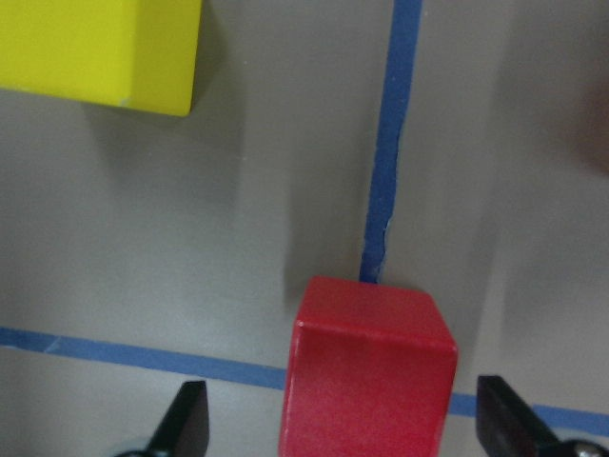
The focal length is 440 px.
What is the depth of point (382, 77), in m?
0.163
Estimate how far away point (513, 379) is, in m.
0.178
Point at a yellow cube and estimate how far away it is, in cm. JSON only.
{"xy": [117, 52], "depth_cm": 12.4}
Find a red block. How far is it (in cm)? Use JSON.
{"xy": [373, 352], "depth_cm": 13.0}
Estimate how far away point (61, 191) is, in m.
0.188
